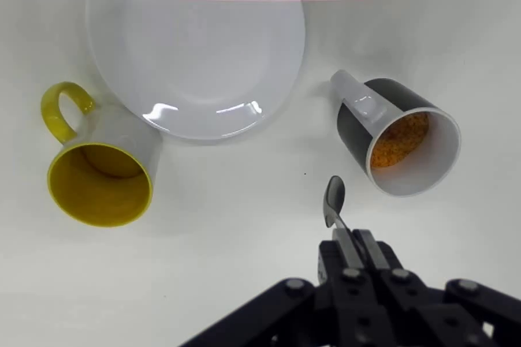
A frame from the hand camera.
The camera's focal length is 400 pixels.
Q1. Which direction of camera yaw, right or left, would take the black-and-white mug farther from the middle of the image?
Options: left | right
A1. left

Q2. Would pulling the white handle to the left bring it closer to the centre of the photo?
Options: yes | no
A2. yes

